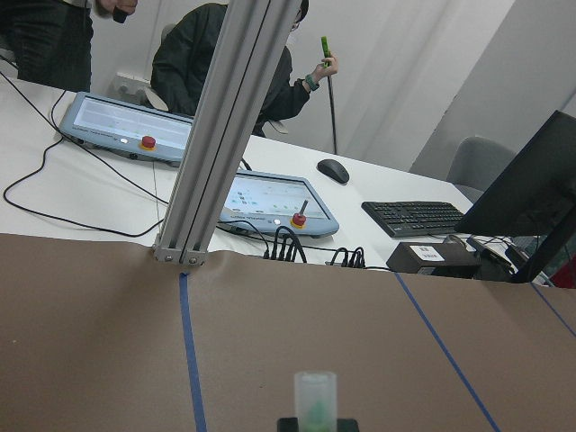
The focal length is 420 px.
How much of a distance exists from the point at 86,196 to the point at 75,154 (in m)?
0.144

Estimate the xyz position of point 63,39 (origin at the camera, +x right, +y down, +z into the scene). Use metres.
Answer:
(-0.630, -0.502, 1.167)

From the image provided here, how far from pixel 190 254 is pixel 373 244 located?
58.5cm

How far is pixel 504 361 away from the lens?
67.9 cm

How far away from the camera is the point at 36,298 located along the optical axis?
0.443 m

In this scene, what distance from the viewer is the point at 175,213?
51.4cm

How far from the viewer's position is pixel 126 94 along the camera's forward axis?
2.326 m

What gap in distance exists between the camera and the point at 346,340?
57.5 centimetres

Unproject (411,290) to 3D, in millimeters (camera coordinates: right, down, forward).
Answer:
(218, 128, 738)

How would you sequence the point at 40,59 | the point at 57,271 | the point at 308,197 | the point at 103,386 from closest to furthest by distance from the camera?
the point at 103,386
the point at 57,271
the point at 308,197
the point at 40,59

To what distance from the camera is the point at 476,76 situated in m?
2.095

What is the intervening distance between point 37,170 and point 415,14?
2306 mm

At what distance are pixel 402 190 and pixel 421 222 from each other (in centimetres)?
22.3

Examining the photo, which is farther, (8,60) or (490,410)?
(8,60)

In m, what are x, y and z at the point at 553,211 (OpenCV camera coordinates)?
(0.671, -0.017, 1.056)

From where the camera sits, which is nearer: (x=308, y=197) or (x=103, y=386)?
(x=103, y=386)

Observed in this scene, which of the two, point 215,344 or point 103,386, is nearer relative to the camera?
point 103,386

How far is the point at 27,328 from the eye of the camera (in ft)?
1.353

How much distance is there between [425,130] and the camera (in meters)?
2.295

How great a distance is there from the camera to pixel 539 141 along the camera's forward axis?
0.824m

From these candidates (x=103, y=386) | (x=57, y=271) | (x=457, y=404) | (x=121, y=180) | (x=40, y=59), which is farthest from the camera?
(x=40, y=59)

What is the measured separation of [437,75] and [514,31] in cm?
39.6

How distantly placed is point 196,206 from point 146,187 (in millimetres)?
394
